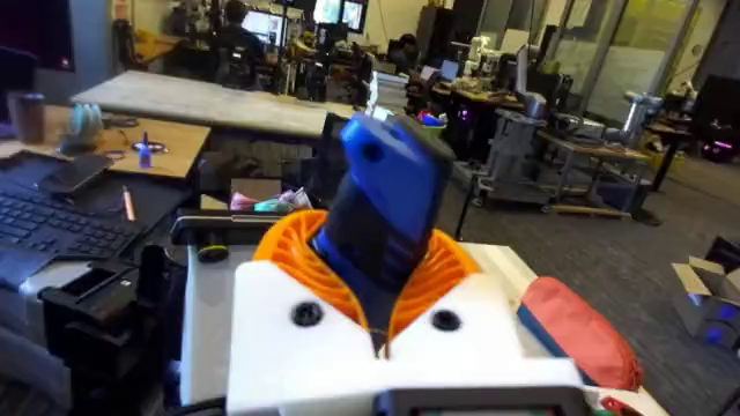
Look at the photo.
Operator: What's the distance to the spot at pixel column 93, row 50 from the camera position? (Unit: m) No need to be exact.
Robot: 2.67
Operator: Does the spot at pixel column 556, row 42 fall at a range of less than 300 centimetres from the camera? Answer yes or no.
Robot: No
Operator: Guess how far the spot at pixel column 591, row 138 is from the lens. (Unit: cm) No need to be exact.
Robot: 446
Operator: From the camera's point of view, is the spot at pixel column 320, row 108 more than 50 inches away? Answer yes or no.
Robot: Yes
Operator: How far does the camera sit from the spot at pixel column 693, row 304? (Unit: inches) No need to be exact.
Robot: 107
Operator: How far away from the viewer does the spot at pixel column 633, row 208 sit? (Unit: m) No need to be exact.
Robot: 4.71
